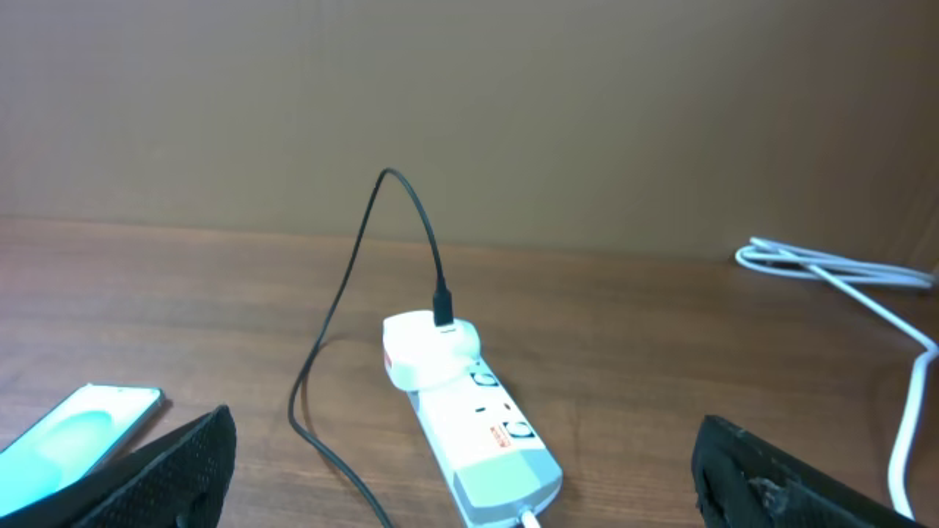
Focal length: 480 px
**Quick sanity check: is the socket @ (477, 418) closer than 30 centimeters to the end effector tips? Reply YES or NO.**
YES

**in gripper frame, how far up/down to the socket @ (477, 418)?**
down 15.7 centimeters

